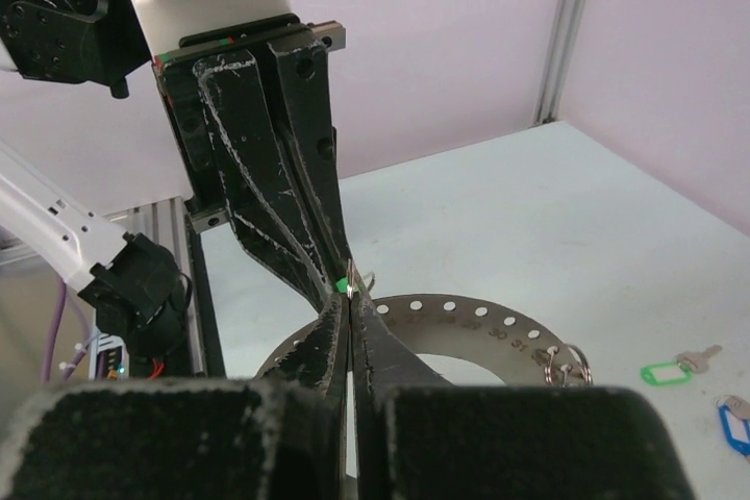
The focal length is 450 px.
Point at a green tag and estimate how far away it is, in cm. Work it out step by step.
Location: (663, 374)
Edges: (641, 376), (690, 370)
Size in the image = sqrt((690 - 641)**2 + (376 - 370)**2) = 49 px
True size ~ 5.2 cm
Depth = focal length * true size / size in the image = 450 * 5.2 / 49 = 47.8 cm
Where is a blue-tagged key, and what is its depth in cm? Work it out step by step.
Location: (736, 427)
Edges: (731, 411), (745, 455)
Size in the image = sqrt((745 - 731)**2 + (455 - 411)**2) = 46 px
True size ~ 4.0 cm
Depth = focal length * true size / size in the image = 450 * 4.0 / 46 = 39.1 cm
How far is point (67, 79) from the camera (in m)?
0.256
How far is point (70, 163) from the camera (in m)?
0.680
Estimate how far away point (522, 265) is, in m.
0.594
